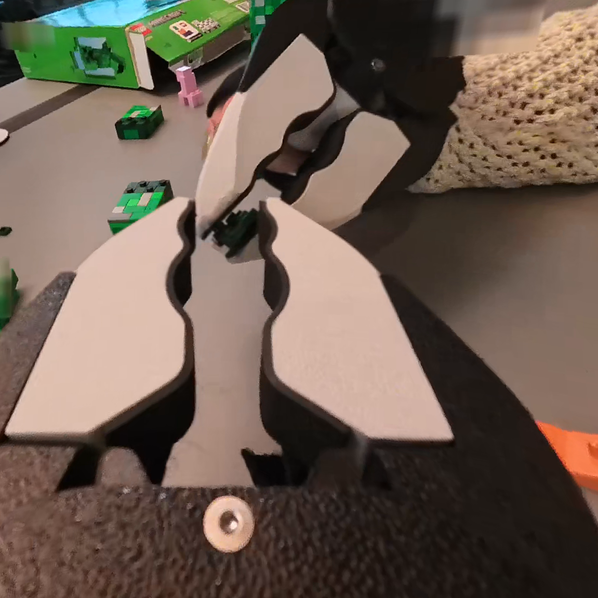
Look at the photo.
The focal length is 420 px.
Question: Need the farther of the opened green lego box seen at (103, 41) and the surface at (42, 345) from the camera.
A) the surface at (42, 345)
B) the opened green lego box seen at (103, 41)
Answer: B) the opened green lego box seen at (103, 41)

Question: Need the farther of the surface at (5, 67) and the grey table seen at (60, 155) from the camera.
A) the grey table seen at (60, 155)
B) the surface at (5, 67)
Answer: B) the surface at (5, 67)

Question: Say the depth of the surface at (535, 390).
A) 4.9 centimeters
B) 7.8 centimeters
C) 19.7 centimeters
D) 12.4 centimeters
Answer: C) 19.7 centimeters

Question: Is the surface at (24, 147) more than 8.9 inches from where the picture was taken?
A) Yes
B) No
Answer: A) Yes

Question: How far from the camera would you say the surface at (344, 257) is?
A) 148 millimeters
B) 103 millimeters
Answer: B) 103 millimeters

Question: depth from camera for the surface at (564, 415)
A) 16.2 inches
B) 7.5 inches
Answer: B) 7.5 inches

